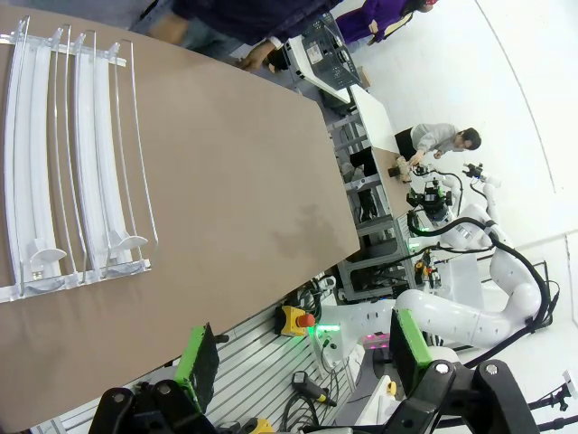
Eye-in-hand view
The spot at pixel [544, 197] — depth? The camera is separated from the spot at pixel [544, 197] by 3.057 meters.
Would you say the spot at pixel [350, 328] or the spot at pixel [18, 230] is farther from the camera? Ranking the spot at pixel [350, 328] and the spot at pixel [18, 230] by depth, the farther comes out as the spot at pixel [350, 328].
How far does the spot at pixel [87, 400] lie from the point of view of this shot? Seen from the camera, the spot at pixel [87, 400] lies at a depth of 0.320 meters.
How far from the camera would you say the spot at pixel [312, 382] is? The spot at pixel [312, 382] is at a depth of 0.982 meters.
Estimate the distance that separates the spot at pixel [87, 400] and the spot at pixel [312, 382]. The spot at pixel [87, 400] and the spot at pixel [312, 382] are 0.784 meters apart.
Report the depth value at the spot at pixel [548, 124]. The picture puts the spot at pixel [548, 124] at a depth of 2.901 meters.
